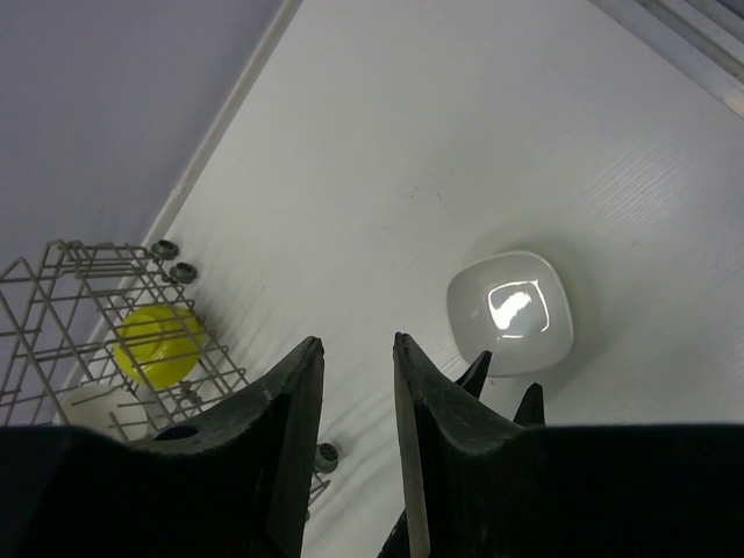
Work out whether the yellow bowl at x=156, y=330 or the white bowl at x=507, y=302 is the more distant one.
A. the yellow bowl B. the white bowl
A.
